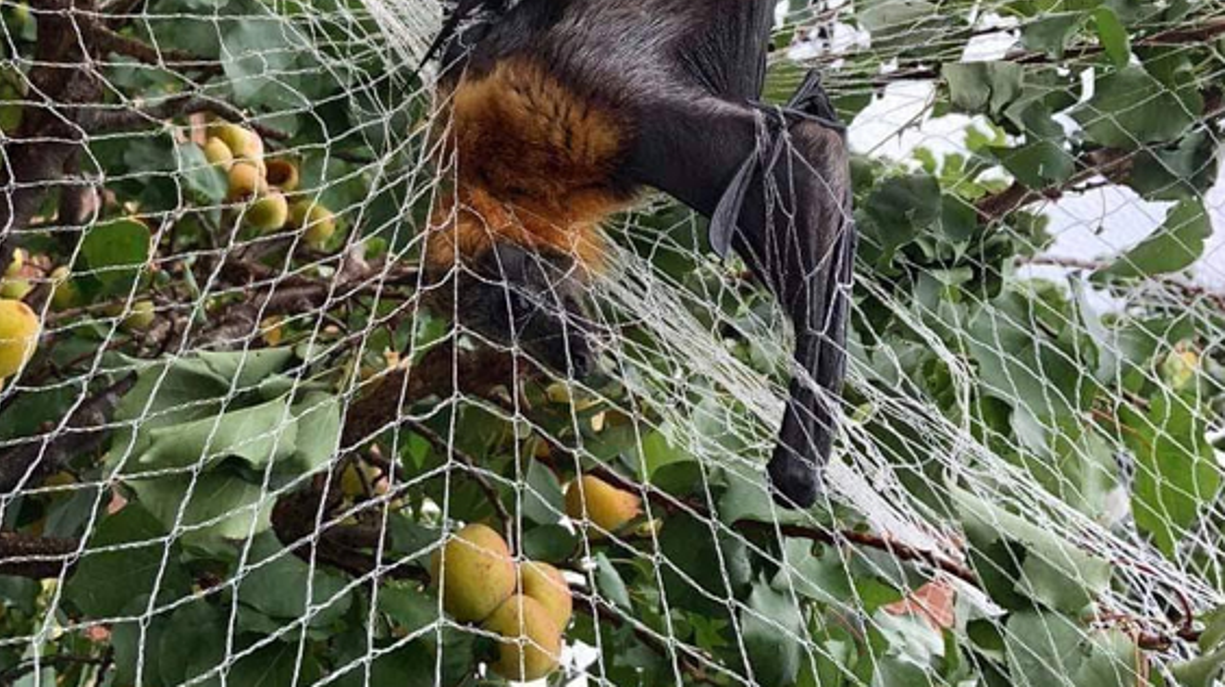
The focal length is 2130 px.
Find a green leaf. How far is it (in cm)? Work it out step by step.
Location: (251, 438)
Opposite edges: (140, 455), (338, 425)
Size in the image = √((338 − 140)² + (455 − 425)²) = 200 px
Physical size ≈ 8.7 cm
Depth = focal length × physical size / size in the image = 2130 × 8.7 / 200 = 92.7 cm
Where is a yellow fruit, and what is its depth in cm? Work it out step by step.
Location: (473, 572)
Opposite edges: (462, 620), (484, 527)
Size in the image = √((484 − 462)² + (620 − 527)²) = 96 px
Physical size ≈ 4.5 cm
Depth = focal length × physical size / size in the image = 2130 × 4.5 / 96 = 99.8 cm
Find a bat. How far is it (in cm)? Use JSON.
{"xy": [634, 131], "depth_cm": 104.4}
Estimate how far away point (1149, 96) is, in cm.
110.8
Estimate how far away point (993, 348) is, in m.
1.104
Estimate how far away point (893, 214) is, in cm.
113.5
